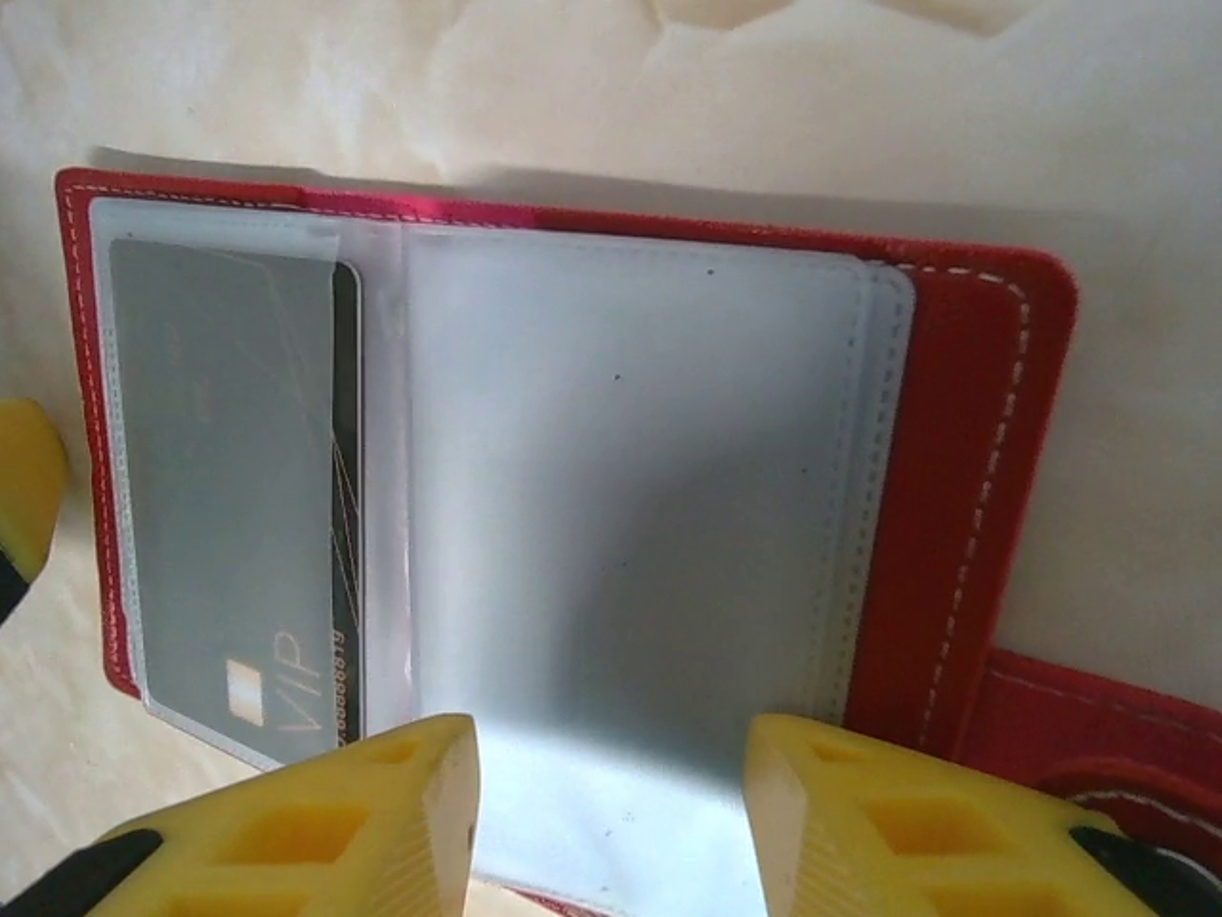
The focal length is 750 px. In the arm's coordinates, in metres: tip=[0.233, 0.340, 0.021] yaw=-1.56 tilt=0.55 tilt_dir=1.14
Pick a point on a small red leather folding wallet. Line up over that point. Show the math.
Small red leather folding wallet: at (613, 486)
Spot straight below the gripper: (642, 722)
Gap right in the image ≈ -0.003 m
Gap up in the image ≈ 0.032 m
Image right, in the arm's axes = (cos(yaw), sin(yaw)) = (cos(-1.56), sin(-1.56)) = (0.011, -1.000)
Image up, in the arm's axes = (-sin(yaw), cos(yaw)) = (1.000, 0.011)
Move = gap right * image right + gap up * image up = -0.003 * (0.011, -1.000) + 0.032 * (1.000, 0.011) = (0.032, 0.003) m
Target = tip + move = (0.233, 0.340) + (0.032, 0.003) = (0.265, 0.343) m
Distance to move = sqrt(0.032^2 + 0.003^2) = 0.032 m
Lined up already (within 0.02 m)? 0.032 >= 0.02, so no
